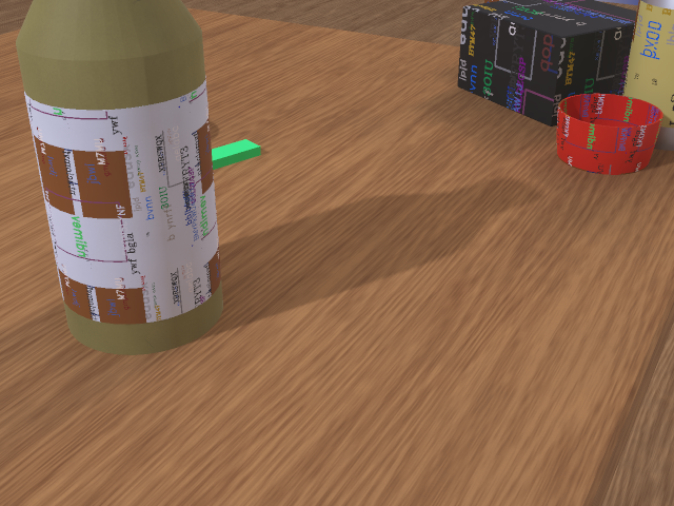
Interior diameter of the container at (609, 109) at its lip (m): 0.058
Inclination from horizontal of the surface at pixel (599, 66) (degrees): 90
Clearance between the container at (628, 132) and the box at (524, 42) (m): 0.025
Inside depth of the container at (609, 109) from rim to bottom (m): 0.027
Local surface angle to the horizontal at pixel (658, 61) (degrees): 90
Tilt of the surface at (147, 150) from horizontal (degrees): 90
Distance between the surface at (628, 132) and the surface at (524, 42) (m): 0.119
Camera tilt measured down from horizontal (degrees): 29
